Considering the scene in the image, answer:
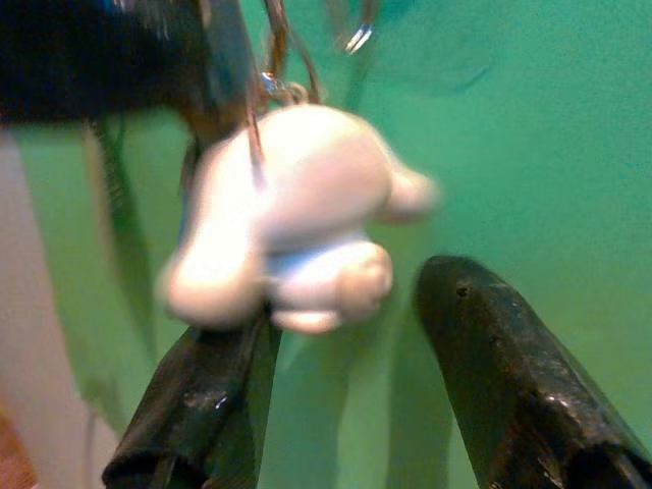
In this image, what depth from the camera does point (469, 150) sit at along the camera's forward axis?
0.097m

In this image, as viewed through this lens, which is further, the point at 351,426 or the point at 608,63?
the point at 351,426

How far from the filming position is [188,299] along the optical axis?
62mm

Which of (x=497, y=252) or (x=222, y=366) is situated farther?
(x=497, y=252)

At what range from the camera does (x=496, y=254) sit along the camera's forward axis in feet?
0.318

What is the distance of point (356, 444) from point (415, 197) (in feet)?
0.317

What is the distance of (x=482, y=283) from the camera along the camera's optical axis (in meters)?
0.080

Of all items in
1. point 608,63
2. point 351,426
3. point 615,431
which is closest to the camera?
point 615,431

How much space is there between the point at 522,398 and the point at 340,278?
3.2 cm

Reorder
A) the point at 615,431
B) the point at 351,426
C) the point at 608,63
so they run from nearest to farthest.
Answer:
the point at 615,431 → the point at 608,63 → the point at 351,426

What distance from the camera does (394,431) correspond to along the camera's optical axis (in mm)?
128

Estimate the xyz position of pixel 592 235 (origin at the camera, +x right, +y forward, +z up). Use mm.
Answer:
(57, 87, 1)

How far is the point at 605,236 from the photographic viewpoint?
8.6cm

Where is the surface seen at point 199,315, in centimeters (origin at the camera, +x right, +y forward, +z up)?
(-2.0, 6.3, -1.2)

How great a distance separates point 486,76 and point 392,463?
117 mm

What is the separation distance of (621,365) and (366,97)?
0.086m

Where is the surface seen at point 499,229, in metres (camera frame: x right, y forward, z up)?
(0.040, 0.096, 0.002)

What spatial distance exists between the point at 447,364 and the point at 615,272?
1.59 inches

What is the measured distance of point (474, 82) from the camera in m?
0.093

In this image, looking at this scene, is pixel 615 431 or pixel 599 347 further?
pixel 599 347

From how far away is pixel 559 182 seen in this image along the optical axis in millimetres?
89

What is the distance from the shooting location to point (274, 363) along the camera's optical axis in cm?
8.9
